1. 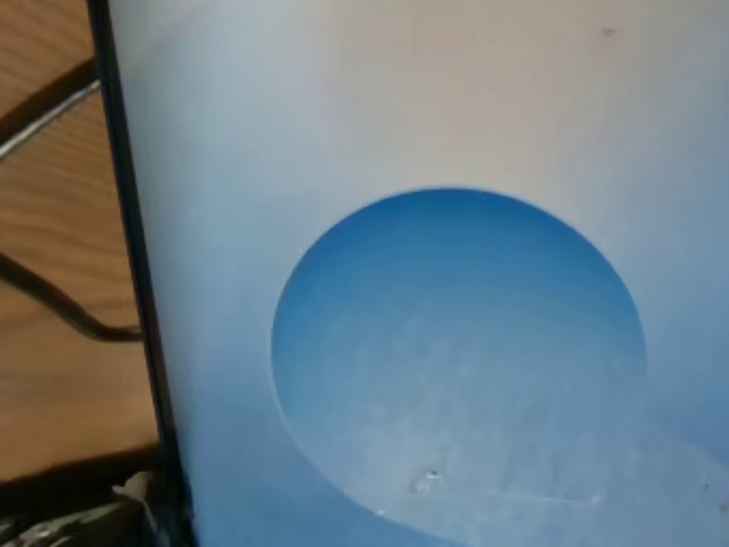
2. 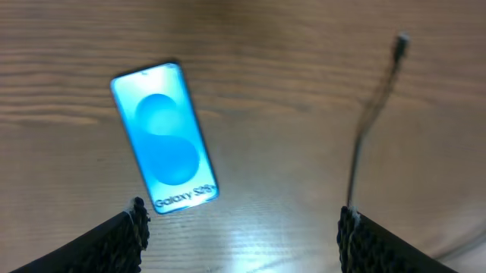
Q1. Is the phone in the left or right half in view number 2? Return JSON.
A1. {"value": "left"}

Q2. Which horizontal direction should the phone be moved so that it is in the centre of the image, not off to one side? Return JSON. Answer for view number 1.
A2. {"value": "left"}

